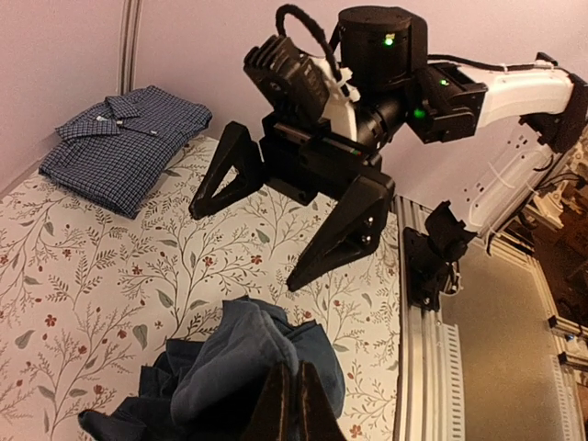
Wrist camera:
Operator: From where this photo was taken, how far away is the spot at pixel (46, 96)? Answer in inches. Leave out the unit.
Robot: 16.9
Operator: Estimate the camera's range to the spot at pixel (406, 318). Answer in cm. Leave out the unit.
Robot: 48.5
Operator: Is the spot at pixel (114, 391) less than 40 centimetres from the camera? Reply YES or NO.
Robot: YES.
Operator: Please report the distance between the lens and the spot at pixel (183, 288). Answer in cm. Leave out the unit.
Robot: 40.6
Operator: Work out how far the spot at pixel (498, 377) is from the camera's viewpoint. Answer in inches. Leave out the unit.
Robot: 17.4
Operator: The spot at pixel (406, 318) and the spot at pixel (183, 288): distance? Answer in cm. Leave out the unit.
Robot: 35.9
